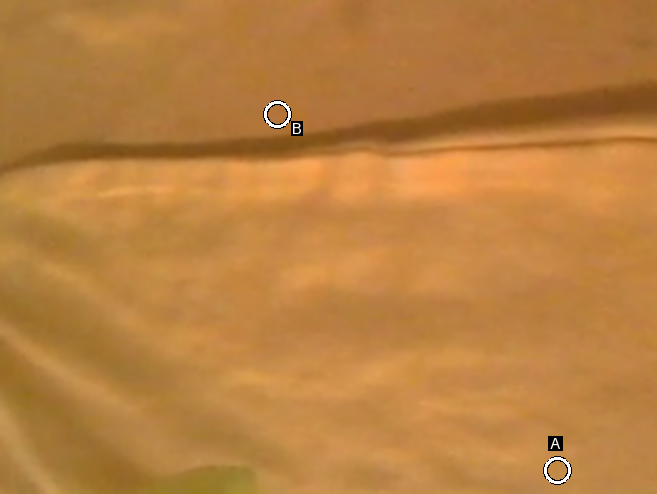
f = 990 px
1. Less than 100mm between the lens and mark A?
No
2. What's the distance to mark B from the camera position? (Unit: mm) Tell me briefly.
It's 222mm away.
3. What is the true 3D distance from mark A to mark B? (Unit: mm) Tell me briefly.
Roughly 97mm in a straight line.
